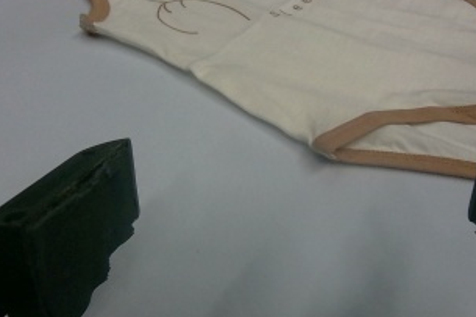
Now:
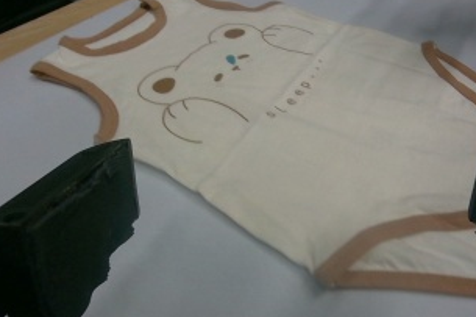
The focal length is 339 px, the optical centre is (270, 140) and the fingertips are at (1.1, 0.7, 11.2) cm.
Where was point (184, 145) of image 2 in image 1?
[178, 34]
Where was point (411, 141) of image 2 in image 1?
[426, 45]
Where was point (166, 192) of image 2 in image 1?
[155, 71]
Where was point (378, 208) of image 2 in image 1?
[388, 97]
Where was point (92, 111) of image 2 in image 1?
[82, 3]
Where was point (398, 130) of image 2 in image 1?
[413, 36]
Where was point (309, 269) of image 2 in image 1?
[308, 139]
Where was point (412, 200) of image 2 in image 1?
[426, 93]
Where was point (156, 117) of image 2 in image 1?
[151, 11]
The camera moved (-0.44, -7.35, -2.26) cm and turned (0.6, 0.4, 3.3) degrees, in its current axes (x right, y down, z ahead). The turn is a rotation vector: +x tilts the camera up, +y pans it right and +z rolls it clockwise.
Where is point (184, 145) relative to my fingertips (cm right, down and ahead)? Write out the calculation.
Match in image 1: (178, 34)
Lens distortion: small
Corrected for the turn = (178, 34) rotated by (-0.6, -0.4, -3.3) degrees = (170, 43)
Parallax in y = 43 − 145 = -102 px
Pixels from centre = 43 − 140 = -97 px
Depth = (focal length × move down − pixels from centre × move ahead) / parallax = (339 × (-7.35) − (-97) × (-2.26)) / (-102) = (-2491.65 − 219.22) / (-102) = -2710.87 / (-102) = 26.6 cm
Right of the camera = (x − centre x) × depth / focal length = (184 − 270) × 26.6 / 339 = -6.7 cm
Down from the camera = (y − centre y) × depth / focal length = (145 − 140) × 26.6 / 339 = 0.4 cm
From the fingertips = (right, down, depth) − fingertips = (-6.7, 0.4, 26.6) − (1.1, 0.7, 11.2) = (-7.8, -0.3, 15.4) cm
Between the fingers? no
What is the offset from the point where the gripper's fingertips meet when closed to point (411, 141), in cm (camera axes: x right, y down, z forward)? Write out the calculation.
Match in image 1: (426, 45)
Lens distortion: small
Corrected for the turn = (426, 45) rotated by (-0.6, -0.4, -3.3) degrees = (417, 40)
Parallax in y = 40 − 141 = -101 px
Pixels from centre = 40 − 140 = -100 px
Depth = (focal length × move down − pixels from centre × move ahead) / parallax = (339 × (-7.35) − (-100) × (-2.26)) / (-101) = (-2491.65 − 226) / (-101) = -2717.65 / (-101) = 26.9 cm
Right of the camera = (x − centre x) × depth / focal length = (411 − 270) × 26.9 / 339 = 11.2 cm
Down from the camera = (y − centre y) × depth / focal length = (141 − 140) × 26.9 / 339 = 0.1 cm
From the fingertips = (right, down, depth) − fingertips = (11.2, 0.1, 26.9) − (1.1, 0.7, 11.2) = (10.1, -0.6, 15.7) cm
Between the fingers? no
